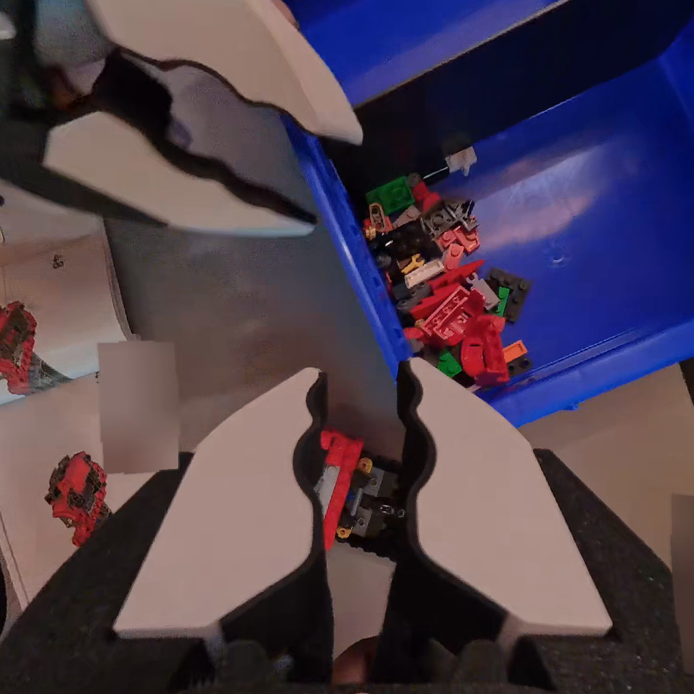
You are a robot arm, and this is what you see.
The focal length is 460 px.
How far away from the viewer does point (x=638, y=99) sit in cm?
26.4
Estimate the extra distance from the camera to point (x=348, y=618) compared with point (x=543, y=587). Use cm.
19.2
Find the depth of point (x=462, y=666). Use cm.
5.2
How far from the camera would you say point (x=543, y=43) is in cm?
21.5
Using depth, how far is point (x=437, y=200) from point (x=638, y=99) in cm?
12.1
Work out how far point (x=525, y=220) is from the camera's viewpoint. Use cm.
26.5
